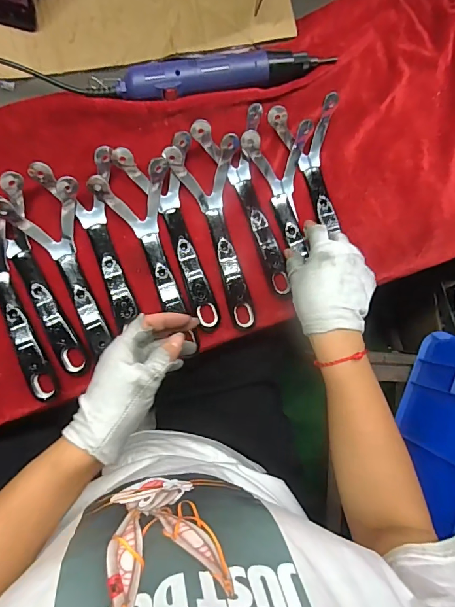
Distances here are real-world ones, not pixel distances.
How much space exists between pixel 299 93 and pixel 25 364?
457 mm

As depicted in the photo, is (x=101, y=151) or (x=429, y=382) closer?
(x=101, y=151)

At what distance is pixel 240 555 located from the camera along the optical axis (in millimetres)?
226

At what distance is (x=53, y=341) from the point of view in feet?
1.425

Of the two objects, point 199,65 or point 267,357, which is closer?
point 199,65

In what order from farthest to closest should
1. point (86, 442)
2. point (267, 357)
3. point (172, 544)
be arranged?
point (267, 357), point (86, 442), point (172, 544)

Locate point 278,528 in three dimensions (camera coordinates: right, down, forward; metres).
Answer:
(0.033, 0.144, 0.250)

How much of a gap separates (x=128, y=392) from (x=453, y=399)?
16.93 inches

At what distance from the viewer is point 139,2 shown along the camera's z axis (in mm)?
463

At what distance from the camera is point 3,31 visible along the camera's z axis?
444mm

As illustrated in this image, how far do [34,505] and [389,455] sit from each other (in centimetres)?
31.0

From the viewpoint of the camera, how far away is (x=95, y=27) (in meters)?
0.462

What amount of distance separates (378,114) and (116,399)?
1.551 ft

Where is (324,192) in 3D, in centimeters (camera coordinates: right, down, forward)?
(12.3, -14.0, 49.3)

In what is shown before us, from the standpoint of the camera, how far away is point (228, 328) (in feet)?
1.549

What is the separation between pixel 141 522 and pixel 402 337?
97.4 centimetres

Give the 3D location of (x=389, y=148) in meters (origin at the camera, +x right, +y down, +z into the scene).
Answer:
(0.211, -0.202, 0.508)

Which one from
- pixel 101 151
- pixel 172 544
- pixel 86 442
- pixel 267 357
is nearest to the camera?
pixel 172 544

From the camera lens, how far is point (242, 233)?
0.473 metres

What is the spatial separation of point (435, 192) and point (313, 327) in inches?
11.01

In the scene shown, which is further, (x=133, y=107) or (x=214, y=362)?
(x=214, y=362)

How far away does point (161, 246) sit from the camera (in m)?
0.458

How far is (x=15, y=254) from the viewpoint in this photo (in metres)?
0.434
